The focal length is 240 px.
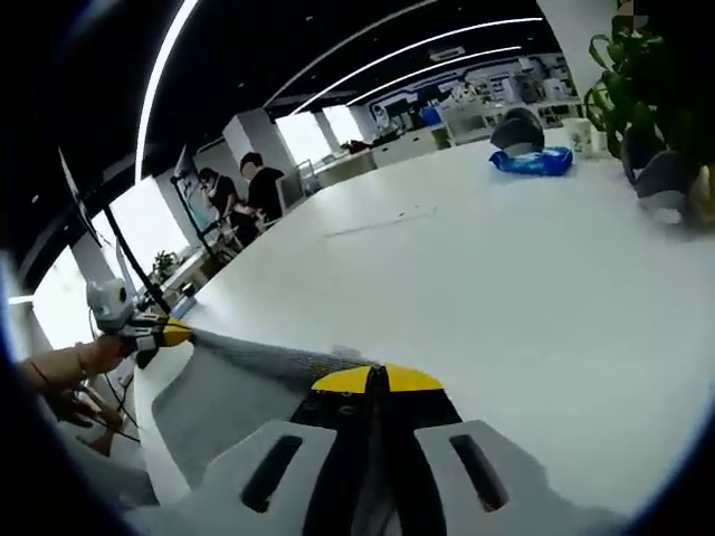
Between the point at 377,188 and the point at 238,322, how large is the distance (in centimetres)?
52.5

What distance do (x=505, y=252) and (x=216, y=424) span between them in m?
0.350

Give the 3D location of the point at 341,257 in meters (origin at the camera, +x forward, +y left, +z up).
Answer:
(0.375, 0.047, 0.004)

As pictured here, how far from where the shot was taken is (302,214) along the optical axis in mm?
840

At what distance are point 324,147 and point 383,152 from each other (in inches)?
137.04

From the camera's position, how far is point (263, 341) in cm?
26.5

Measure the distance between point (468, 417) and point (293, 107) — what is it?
20.392 ft

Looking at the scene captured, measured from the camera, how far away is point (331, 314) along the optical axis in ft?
0.843

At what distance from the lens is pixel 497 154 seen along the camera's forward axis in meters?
0.398

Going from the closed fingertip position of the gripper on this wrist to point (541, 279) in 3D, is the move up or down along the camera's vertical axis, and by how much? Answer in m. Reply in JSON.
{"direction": "up", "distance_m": 0.038}

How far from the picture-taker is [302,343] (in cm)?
23.2

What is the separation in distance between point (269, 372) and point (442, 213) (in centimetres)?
31.9

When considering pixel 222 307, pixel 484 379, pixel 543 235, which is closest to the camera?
pixel 484 379

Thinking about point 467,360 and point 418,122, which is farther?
point 418,122

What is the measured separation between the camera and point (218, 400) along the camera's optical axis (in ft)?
0.615

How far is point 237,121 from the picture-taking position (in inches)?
132.32

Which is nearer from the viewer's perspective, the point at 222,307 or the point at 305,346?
the point at 305,346

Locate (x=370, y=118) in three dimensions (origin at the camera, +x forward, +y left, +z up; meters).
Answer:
(5.852, 0.012, 3.984)

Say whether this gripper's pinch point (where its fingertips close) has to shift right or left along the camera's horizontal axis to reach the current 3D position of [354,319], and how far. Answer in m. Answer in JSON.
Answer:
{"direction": "left", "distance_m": 0.027}

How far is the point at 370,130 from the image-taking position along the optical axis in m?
5.859

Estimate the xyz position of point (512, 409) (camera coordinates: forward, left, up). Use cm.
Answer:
(9.9, -8.3, -8.8)

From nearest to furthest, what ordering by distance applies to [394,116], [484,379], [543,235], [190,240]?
1. [484,379]
2. [543,235]
3. [190,240]
4. [394,116]

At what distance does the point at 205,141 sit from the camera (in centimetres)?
360.0

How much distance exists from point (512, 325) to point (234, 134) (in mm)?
5057

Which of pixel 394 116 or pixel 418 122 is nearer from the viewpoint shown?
pixel 418 122

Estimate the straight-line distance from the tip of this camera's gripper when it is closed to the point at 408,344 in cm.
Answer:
5.6

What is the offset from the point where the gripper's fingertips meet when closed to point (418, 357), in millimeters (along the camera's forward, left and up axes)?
(36, -24, -18)
